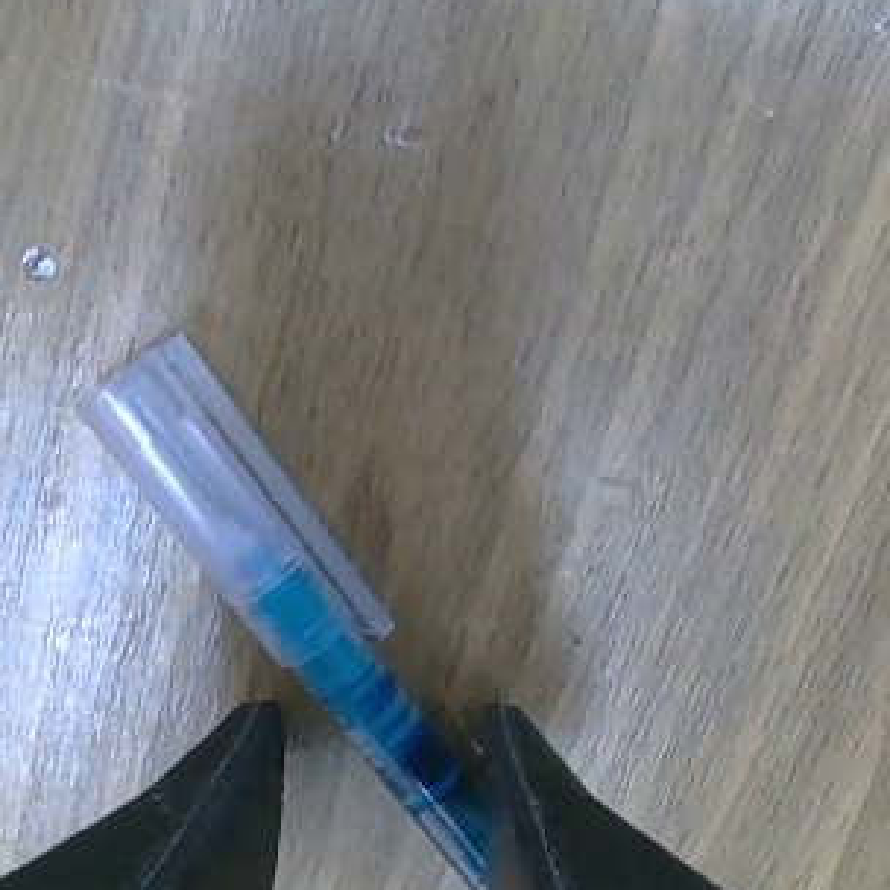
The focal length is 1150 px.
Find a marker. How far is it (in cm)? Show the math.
Position in the image: (165, 411)
Edges: (273, 655), (364, 587)
Span in the image = √((364 − 273)² + (655 − 587)²) = 114 px
True span ≈ 1.4 cm
Depth = focal length × true span ÷ span in the image = 1150 × 1.4 ÷ 114 = 14.1 cm
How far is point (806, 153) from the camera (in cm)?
12.9
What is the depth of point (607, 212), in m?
0.13
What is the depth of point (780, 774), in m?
0.16
